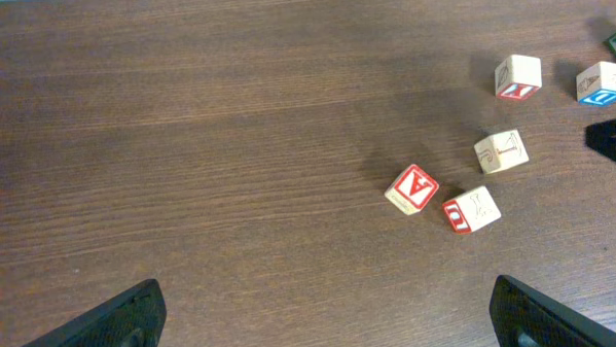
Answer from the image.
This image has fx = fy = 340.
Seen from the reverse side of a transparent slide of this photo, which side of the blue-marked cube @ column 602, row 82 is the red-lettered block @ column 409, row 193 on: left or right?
right
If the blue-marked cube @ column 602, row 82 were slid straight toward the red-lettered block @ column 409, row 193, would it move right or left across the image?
left
